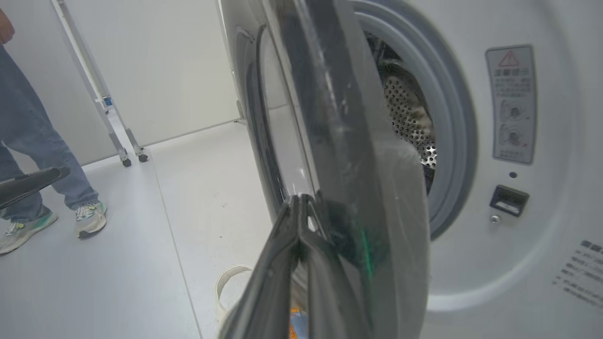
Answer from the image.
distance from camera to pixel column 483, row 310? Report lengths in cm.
19.5 cm.
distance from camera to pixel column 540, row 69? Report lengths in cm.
12.0 cm.
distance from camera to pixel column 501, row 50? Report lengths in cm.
12.9 cm.
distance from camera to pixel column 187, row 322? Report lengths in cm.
57.2 cm.
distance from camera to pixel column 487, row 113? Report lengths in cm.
14.5 cm.
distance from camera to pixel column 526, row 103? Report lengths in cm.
12.9 cm.
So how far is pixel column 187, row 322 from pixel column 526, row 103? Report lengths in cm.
74.1 cm.
